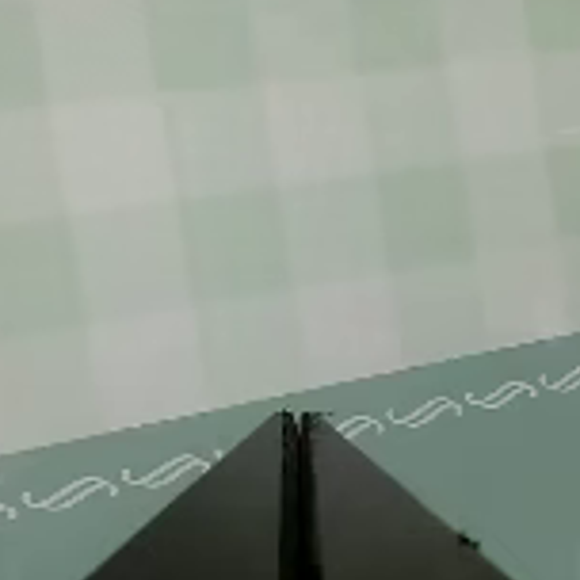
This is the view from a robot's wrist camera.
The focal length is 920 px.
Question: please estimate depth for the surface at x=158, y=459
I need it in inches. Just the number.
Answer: 13.2

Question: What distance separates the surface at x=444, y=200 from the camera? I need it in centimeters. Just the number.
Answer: 37.1

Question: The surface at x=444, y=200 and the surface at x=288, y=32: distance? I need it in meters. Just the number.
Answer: 0.091

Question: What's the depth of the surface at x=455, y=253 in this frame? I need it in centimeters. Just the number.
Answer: 37.2

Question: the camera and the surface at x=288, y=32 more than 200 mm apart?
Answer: Yes.

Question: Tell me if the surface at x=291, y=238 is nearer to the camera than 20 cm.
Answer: No.

